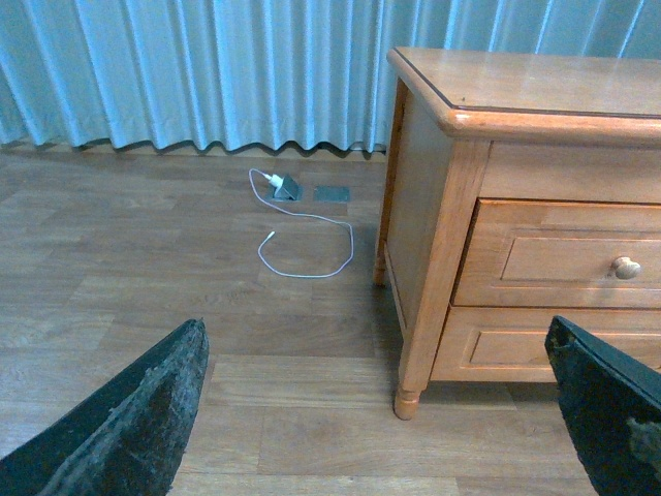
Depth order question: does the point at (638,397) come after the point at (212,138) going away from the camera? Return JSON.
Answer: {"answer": false}
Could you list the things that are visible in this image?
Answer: The image shows a blue curtain, a wooden cabinet with drawers, a thin white cable, a floor socket, a wooden floor and two dark gripper fingers.
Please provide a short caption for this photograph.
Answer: A robot's gripper faces a room with a wooden floor, a cabinet and a blue curtain.
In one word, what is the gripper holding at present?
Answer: Nothing
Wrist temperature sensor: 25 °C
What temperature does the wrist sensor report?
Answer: The wrist sensor reports a temperature of 25 °C.
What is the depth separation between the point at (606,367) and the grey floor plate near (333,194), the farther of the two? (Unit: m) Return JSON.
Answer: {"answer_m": 1.32}
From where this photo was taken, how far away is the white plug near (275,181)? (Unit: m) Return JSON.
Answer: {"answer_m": 1.40}
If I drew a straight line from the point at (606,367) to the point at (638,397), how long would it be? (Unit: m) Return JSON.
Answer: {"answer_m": 0.01}
